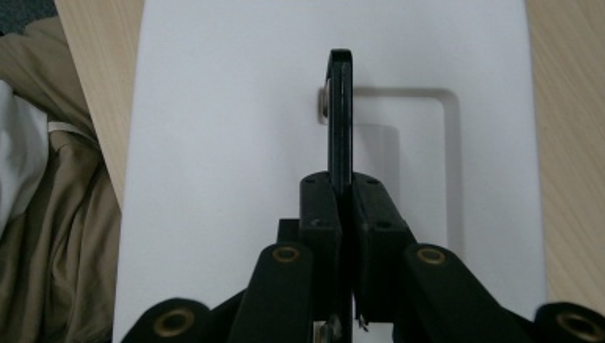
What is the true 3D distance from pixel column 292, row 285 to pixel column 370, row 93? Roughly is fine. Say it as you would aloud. Ninety millimetres.
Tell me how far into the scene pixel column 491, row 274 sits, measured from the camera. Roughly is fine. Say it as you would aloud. One hundred twenty-two millimetres.
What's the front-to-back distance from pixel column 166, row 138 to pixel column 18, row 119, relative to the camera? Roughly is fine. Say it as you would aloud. Two hundred thirty-four millimetres.
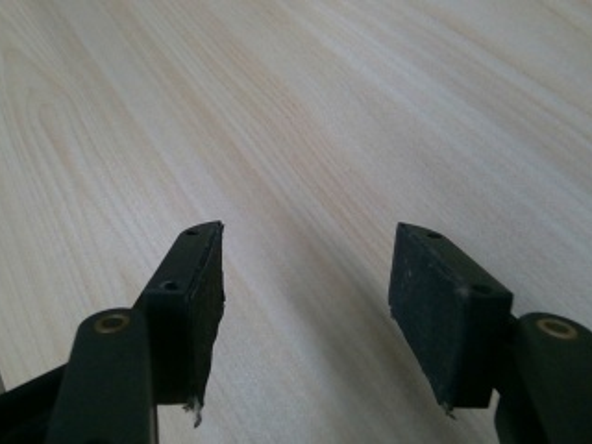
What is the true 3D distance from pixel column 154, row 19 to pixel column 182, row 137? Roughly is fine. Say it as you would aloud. Sixty-seven millimetres.
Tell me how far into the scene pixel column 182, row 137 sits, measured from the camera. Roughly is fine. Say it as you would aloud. One hundred sixty-six millimetres.
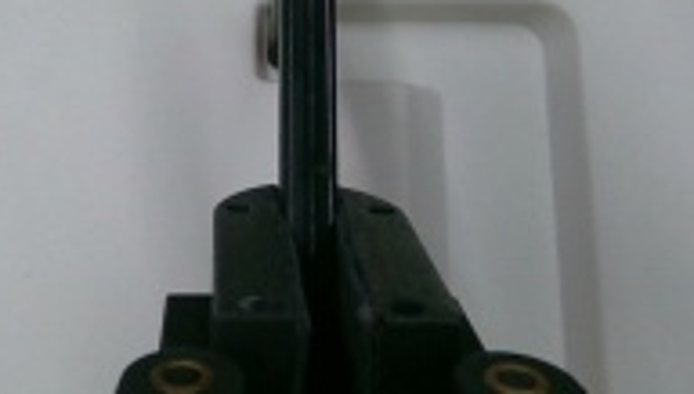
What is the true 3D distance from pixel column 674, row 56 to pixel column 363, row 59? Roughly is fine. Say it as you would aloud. Fifty-seven millimetres.
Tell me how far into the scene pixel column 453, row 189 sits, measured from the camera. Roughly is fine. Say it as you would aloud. One hundred fifty-two millimetres.
